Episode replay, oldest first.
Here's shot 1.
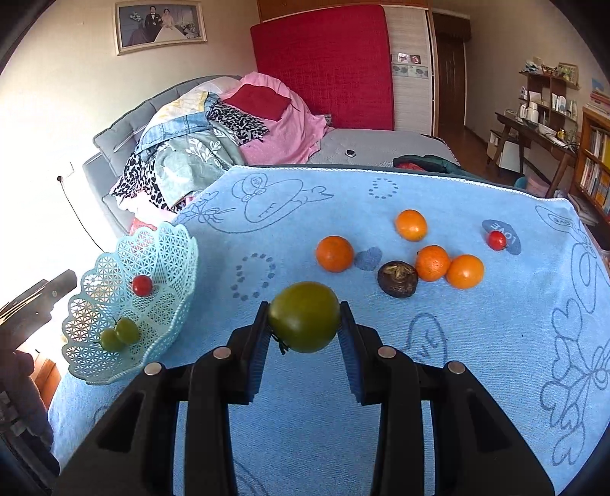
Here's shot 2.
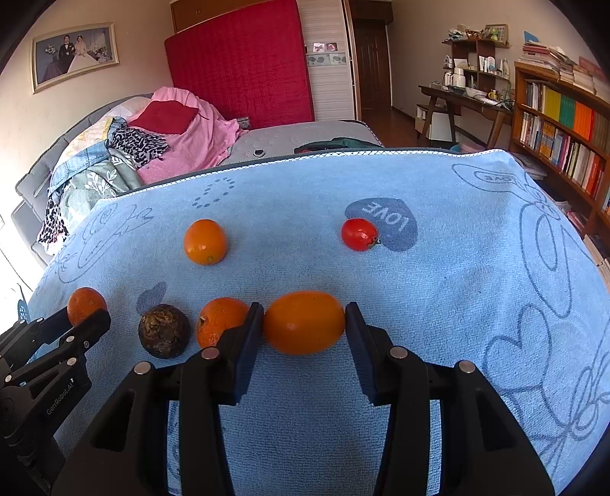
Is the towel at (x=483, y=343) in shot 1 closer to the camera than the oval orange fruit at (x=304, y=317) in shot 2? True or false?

false

